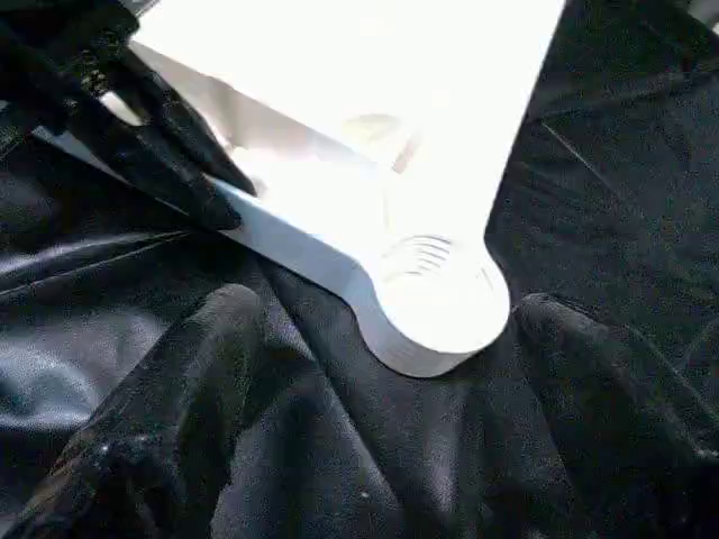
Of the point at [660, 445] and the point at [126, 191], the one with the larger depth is the point at [126, 191].
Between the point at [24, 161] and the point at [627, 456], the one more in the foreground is the point at [627, 456].
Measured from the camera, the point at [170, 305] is 16.2 cm away.
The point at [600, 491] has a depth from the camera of 6.9 cm.
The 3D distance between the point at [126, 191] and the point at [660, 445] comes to 19.4 cm.
